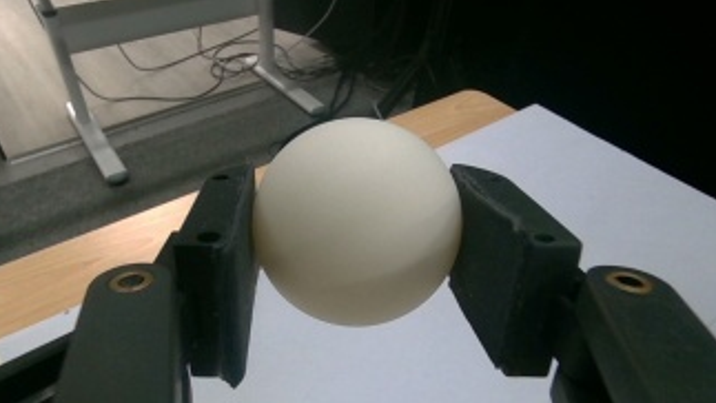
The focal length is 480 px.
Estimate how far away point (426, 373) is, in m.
0.35
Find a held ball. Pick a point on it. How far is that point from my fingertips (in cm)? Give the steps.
Where the fingertips would meet: pixel (342, 225), depth ≈ 10.8 cm
Held ball: pixel (358, 220), depth ≈ 9.7 cm
Ahead = object depth - fingertip depth = 9.7 - 10.8 = -1.1 cm
Right of the fingertips ≈ 0.3 cm
Down from the fingertips ≈ -0.1 cm
Total distance = √(ahead² + right² + down²) = √((-1.1)² + 0.3² + (-0.1)²) = 1.1 cm
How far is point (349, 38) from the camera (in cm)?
198.1
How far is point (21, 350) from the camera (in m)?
0.34
